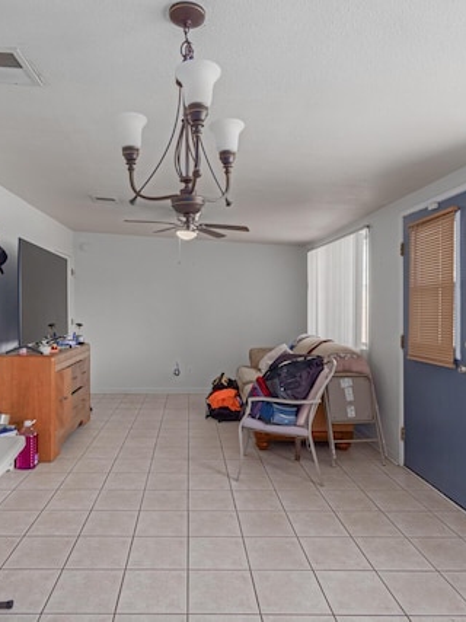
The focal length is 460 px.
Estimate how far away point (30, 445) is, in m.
3.65
